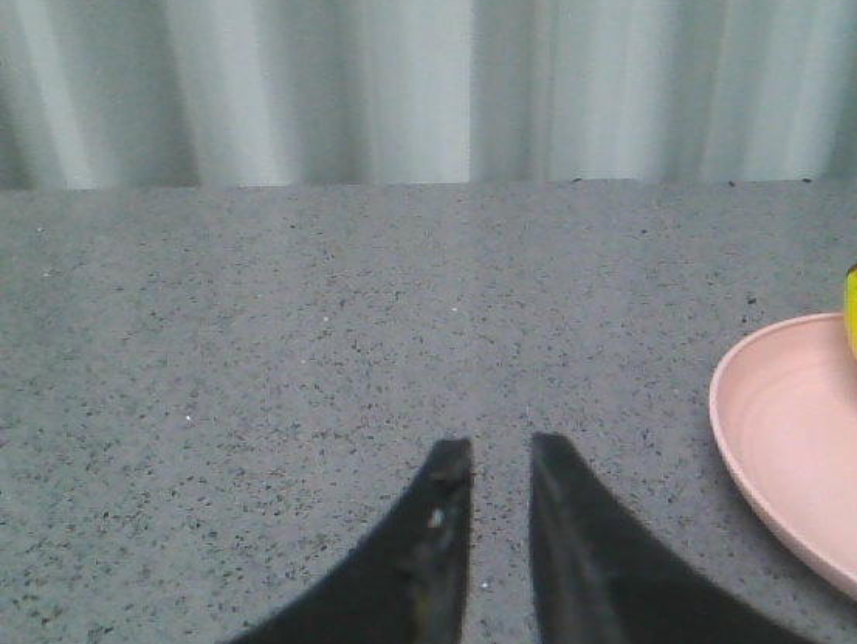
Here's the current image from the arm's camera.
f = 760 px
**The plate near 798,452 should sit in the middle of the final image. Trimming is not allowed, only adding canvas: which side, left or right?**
right

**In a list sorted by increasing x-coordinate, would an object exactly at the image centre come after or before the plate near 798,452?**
before

